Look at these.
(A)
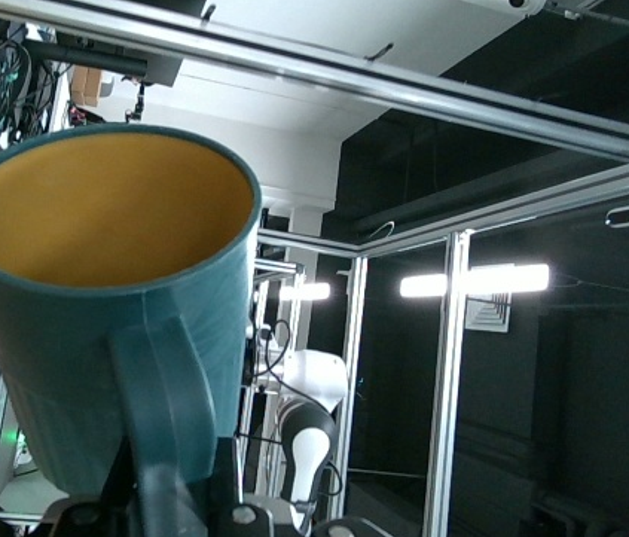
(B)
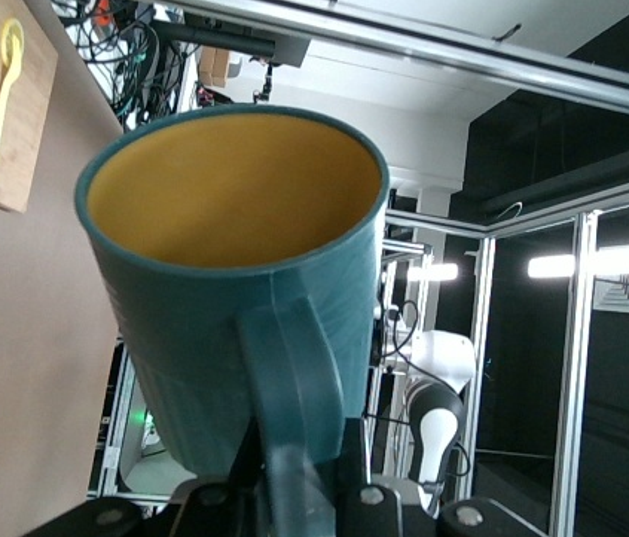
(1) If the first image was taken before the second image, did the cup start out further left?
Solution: Yes.
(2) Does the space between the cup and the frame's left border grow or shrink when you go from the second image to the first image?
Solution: Shrink.
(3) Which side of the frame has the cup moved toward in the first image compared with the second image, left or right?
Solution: Left.
